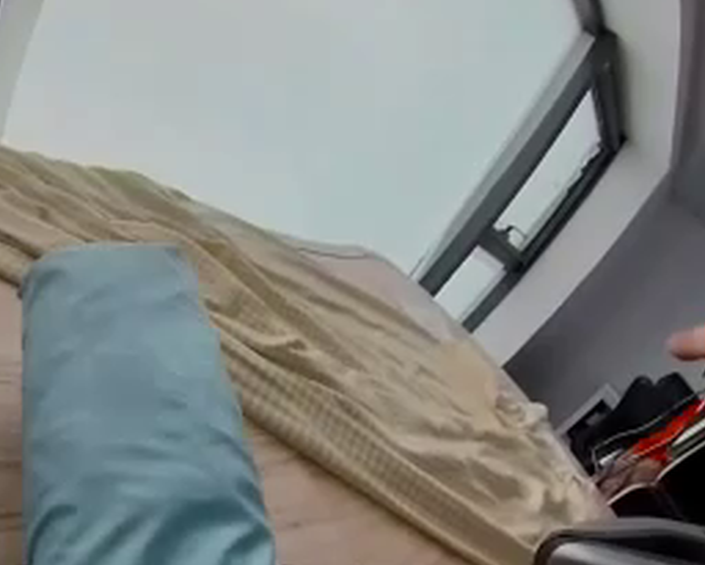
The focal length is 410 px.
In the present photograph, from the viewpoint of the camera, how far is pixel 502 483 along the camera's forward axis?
350 mm

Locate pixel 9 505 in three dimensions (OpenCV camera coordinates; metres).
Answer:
(-0.104, 0.071, 0.088)

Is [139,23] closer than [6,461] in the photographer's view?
No

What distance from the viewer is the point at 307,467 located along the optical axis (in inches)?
8.31

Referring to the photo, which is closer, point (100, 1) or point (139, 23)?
point (100, 1)

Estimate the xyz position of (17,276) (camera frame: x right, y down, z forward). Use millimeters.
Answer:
(-168, -10, 169)

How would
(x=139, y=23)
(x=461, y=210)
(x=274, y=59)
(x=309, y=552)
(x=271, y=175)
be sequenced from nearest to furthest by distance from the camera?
(x=309, y=552), (x=139, y=23), (x=274, y=59), (x=271, y=175), (x=461, y=210)

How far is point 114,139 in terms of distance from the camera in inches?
25.46

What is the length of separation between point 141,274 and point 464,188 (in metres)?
1.67

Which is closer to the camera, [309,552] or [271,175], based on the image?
[309,552]

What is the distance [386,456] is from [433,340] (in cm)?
31.1

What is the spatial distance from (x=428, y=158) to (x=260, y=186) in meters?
0.62

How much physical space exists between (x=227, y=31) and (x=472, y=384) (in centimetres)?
67.1

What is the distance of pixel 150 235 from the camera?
0.26 metres

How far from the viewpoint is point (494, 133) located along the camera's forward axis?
62.08 inches

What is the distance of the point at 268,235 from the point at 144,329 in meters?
0.40

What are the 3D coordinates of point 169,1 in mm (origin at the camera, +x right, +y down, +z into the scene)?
(-242, -465, 587)

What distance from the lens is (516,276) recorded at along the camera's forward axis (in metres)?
2.55

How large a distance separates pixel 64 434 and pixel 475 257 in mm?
2181

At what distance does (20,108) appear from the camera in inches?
19.69

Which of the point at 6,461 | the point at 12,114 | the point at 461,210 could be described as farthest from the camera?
the point at 461,210

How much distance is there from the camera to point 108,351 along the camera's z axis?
80 millimetres

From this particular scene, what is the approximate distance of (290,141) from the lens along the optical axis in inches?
37.20
